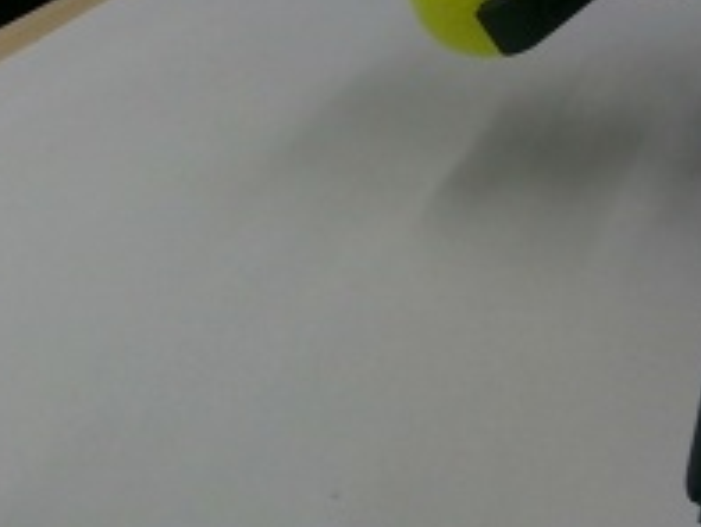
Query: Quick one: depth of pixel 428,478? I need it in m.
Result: 0.24 m
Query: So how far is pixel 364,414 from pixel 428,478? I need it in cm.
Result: 3 cm
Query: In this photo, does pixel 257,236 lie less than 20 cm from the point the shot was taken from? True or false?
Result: false
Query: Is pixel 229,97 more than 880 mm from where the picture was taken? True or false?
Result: false
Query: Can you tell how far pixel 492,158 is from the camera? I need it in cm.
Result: 39 cm
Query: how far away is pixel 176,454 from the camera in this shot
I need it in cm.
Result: 24 cm
